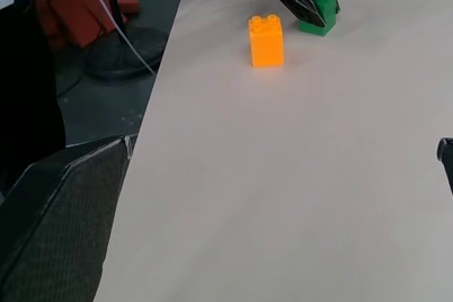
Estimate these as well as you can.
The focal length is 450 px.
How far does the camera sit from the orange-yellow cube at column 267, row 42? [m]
It's about 0.425 m away.
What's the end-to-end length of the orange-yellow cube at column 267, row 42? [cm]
About 5.0 cm, I think.
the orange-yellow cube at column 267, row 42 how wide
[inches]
1.3 in or so.
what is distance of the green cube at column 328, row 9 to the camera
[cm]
Depth: 45.9 cm.
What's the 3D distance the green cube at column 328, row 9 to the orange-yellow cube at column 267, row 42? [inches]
Estimated: 3.2 in.
